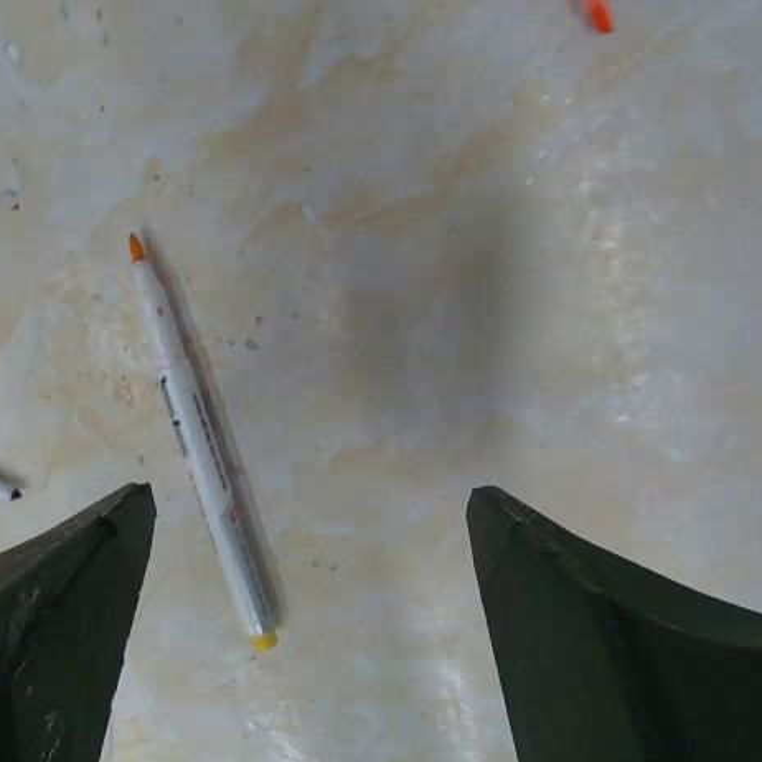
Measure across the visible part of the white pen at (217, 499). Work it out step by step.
Actual size ≈ 13.4 cm
Opposite edges: (130, 236), (267, 648)
Size in pixels = √((267 − 130)² + (648 − 236)²) = 434 px
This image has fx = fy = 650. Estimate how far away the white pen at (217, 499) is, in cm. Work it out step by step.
Distance from the camera = focal length × actual size / size in pixels = 650 × 13.4 / 434 = 20.1 cm
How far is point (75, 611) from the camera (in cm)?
9.9
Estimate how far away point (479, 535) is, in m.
0.134
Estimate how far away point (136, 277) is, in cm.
17.4
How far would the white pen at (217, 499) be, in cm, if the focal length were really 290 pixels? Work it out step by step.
Distance from the camera = focal length × actual size / size in pixels = 290 × 13.4 / 434 = 9.0 cm
